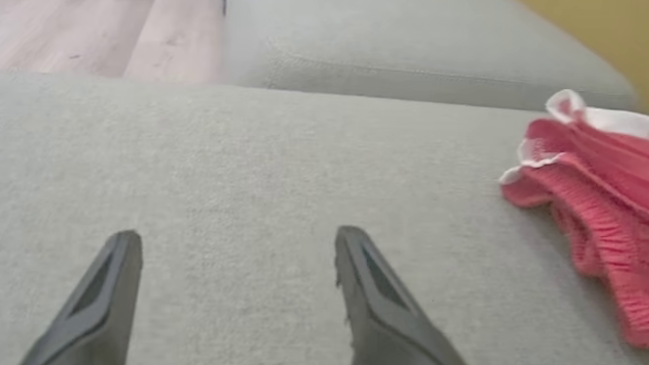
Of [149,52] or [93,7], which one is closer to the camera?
[149,52]

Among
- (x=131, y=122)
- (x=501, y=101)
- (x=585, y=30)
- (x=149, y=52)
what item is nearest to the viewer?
(x=131, y=122)

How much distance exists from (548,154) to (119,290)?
27.2 centimetres

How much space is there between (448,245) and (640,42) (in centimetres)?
73.3

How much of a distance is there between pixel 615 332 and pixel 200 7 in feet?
6.073

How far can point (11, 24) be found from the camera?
1.418 meters

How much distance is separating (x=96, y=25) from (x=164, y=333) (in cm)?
159.2

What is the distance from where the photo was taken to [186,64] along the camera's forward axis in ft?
4.524

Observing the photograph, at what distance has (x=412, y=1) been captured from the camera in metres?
0.831

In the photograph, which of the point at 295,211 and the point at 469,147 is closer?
the point at 295,211

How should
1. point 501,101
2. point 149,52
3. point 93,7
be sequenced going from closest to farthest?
point 501,101, point 149,52, point 93,7

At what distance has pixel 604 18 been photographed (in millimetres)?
922

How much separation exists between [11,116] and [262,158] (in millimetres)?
183

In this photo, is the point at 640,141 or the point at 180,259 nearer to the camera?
the point at 180,259

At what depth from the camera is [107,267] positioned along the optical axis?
0.286ft

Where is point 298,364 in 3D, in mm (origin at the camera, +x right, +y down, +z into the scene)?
(-11, 75, 205)

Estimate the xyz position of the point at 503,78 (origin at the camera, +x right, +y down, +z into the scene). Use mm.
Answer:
(230, -136, 707)

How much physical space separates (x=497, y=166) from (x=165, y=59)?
47.63 inches

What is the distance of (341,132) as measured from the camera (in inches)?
15.00

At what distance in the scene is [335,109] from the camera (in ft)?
1.377

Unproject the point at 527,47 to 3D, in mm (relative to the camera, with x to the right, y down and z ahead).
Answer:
(286, -192, 777)

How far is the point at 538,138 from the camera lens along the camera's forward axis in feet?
1.005

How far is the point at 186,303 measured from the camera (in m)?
0.216
